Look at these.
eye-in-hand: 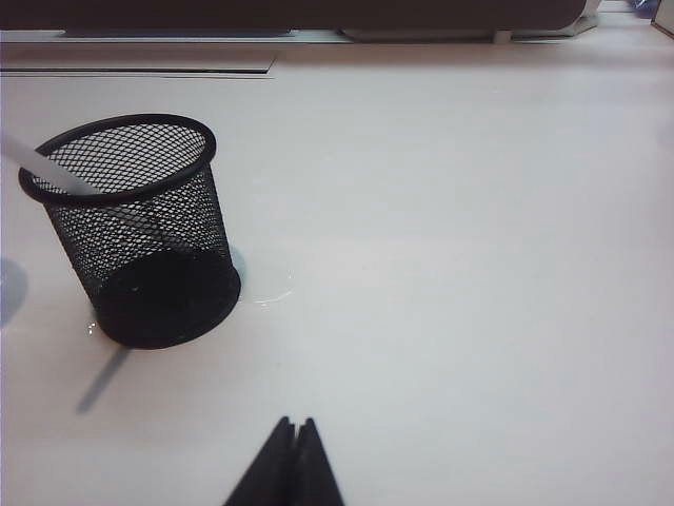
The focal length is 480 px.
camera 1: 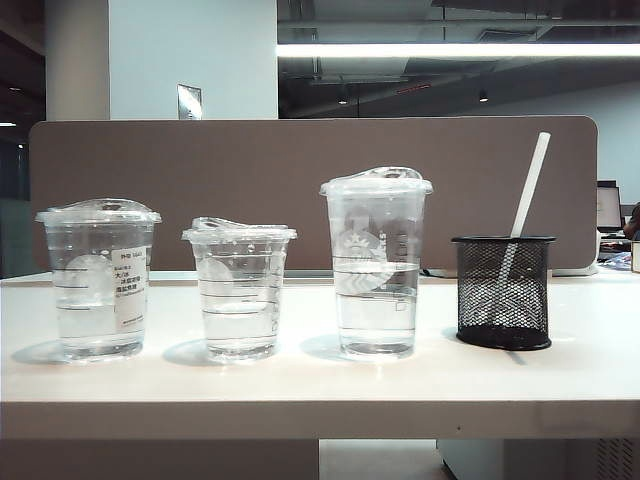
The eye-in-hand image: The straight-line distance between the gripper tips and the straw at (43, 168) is 182 mm.
